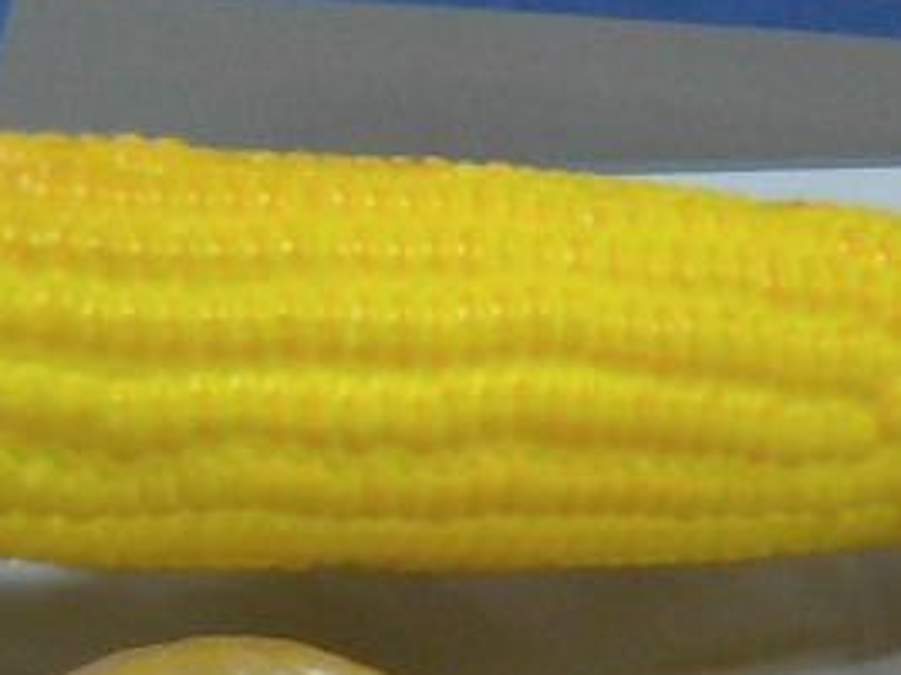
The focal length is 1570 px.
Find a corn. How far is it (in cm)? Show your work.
Pixel: (126, 352)
Edge pixels: (400, 563), (420, 159)
Apparent span = sqrt((420 - 400)^2 + (563 - 159)^2) = 404 px
Real span: about 4.4 cm
Distance = focal length * real span / apparent span = 1570 * 4.4 / 404 = 17.1 cm
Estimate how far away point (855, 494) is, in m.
0.176
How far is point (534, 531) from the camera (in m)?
0.172
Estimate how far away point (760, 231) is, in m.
0.170
